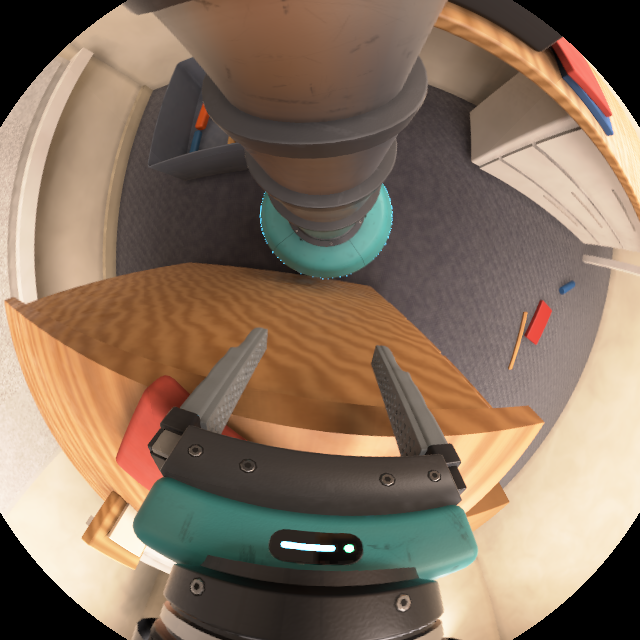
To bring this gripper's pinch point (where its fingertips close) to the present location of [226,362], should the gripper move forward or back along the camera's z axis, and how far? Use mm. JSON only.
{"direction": "back", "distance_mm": 58}

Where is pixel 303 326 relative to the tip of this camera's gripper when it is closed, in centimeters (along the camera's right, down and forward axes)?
(-2.5, -1.1, 17.1)

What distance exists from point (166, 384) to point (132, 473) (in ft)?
0.458

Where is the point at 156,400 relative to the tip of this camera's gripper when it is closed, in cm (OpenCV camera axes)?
(-8.5, 2.1, -7.8)

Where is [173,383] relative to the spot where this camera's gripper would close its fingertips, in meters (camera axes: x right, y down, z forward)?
(-0.083, 0.015, -0.062)

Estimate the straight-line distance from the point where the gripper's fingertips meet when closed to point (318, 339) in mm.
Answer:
132

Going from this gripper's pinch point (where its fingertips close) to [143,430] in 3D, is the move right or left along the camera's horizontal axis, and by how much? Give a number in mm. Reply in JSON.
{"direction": "left", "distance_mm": 106}

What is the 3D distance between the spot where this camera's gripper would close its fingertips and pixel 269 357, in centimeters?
8.6

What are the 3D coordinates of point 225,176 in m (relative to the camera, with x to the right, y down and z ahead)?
(-0.432, -0.656, 0.821)

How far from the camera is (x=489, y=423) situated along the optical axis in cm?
12.8

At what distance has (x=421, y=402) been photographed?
10.0 centimetres

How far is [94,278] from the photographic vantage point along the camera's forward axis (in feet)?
2.689

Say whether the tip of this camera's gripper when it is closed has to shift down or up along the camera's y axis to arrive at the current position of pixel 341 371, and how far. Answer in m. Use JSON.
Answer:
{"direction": "down", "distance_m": 0.033}

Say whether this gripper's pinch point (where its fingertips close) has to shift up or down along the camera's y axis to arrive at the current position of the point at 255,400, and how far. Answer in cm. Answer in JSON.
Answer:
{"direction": "down", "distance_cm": 3.1}

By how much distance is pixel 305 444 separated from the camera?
122 mm

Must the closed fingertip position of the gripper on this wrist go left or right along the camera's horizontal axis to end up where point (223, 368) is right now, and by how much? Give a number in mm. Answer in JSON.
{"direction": "left", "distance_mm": 49}

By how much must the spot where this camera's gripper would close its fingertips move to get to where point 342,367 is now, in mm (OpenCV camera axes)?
(24, 30, 68)

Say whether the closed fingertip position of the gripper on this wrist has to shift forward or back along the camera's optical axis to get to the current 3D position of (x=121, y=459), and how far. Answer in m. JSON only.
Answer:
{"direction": "back", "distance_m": 0.053}

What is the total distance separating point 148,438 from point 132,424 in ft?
0.046

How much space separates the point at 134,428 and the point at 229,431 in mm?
65
